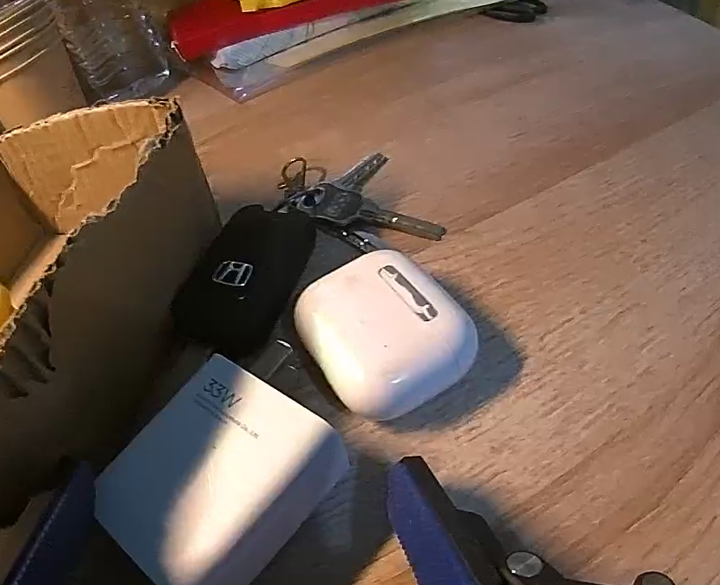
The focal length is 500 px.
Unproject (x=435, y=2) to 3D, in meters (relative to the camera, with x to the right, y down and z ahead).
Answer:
(0.072, -0.226, 0.346)

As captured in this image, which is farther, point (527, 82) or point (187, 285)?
point (527, 82)

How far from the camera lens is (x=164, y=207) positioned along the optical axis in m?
0.152

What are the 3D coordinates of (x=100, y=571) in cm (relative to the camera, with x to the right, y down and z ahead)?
(-7.2, 8.2, 11.5)

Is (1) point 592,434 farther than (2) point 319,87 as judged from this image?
No

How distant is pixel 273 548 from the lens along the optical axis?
0.113 metres

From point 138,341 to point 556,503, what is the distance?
0.133 meters

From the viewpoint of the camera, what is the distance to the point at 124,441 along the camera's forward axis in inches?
5.51

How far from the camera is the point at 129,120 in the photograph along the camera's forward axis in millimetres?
168

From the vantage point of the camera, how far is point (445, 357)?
0.134 m

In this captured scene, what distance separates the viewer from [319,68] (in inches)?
12.22

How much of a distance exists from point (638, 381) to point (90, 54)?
385 millimetres

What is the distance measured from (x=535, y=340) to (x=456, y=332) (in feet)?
0.118

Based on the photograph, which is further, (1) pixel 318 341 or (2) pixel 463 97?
(2) pixel 463 97

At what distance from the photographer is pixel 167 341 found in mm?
161

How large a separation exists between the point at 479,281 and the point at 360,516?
9.0 cm

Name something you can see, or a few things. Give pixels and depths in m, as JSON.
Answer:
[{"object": "black car key fob", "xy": [246, 278], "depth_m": 0.167}, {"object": "white earbud case", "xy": [383, 339], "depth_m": 0.137}]

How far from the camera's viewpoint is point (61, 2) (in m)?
0.264
